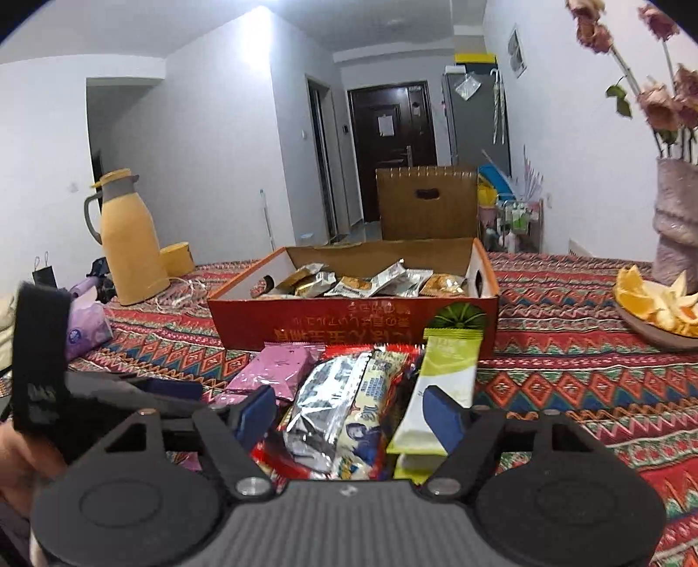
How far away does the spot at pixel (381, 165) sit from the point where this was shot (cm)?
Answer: Its depth is about 448.8 cm.
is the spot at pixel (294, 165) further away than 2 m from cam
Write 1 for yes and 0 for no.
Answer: 1
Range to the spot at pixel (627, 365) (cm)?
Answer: Roughly 25.0 cm from the viewpoint.
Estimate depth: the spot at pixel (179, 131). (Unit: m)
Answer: Depth: 2.696 m.
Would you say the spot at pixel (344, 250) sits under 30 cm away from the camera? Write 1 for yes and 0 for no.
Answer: 0
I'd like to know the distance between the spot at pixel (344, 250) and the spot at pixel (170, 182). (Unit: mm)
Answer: That's roughly 3483 mm.
